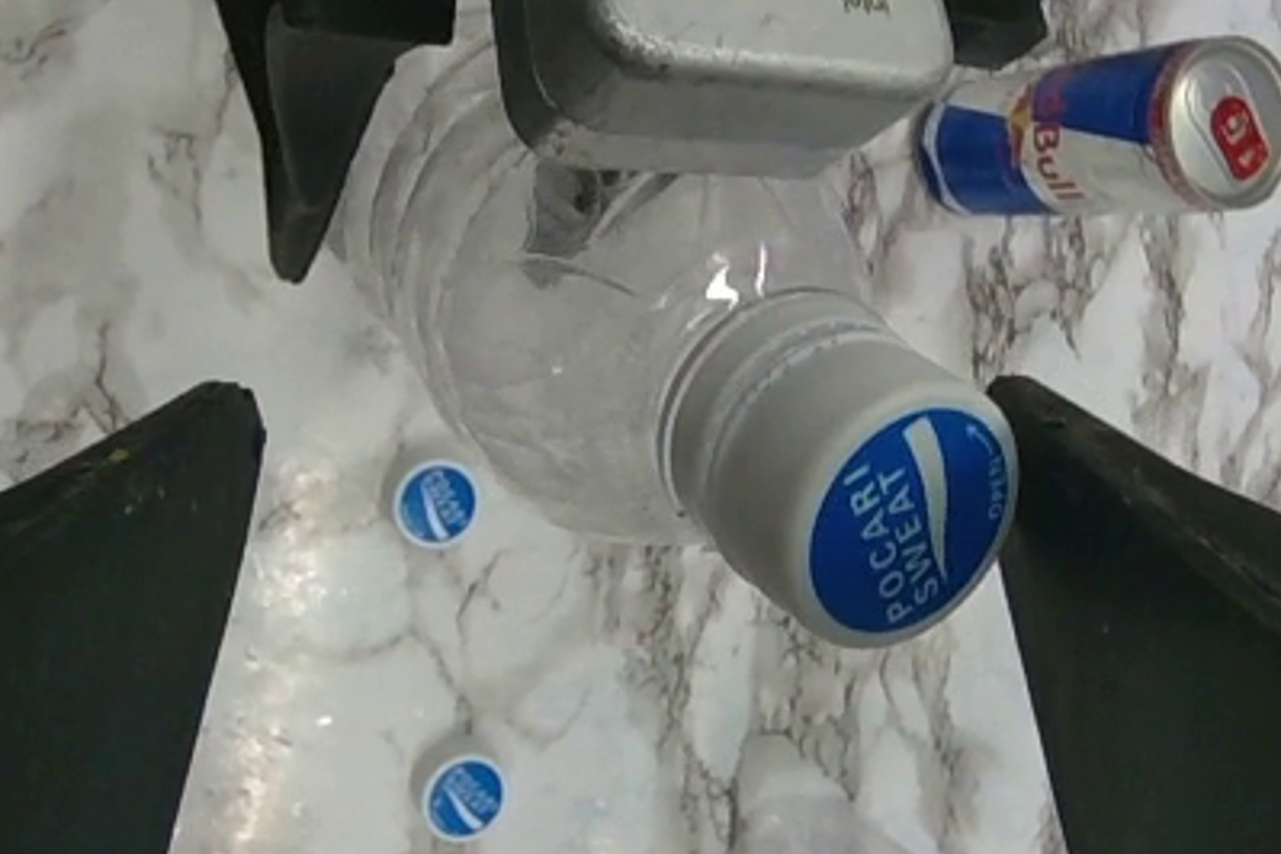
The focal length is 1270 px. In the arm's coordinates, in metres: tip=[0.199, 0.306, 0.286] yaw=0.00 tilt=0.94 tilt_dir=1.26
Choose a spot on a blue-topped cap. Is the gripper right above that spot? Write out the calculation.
Blue-topped cap: pixel (890, 502)
Where the gripper would land: (611, 410)
Offset right in the picture ≈ 0.016 m
Offset up in the picture ≈ -0.006 m
Picture right, in the arm's axes = (cos(yaw), sin(yaw)) = (cos(0.00), sin(0.00)) = (1.000, 0.000)
Picture up, in the arm's axes = (-sin(yaw), cos(yaw)) = (0.000, 1.000)
Move = offset right × picture right + offset up × picture up = 0.016 × (1.000, 0.000) + (-0.006) × (0.000, 1.000) = (0.016, -0.006) m
New position = tip + move = (0.199, 0.306) + (0.016, -0.006) = (0.215, 0.300) m
Distance to move = √(0.016² + (-0.006)²) = 0.017 m
Lined up (within 0.02 m)? 0.017 < 0.02, so yes
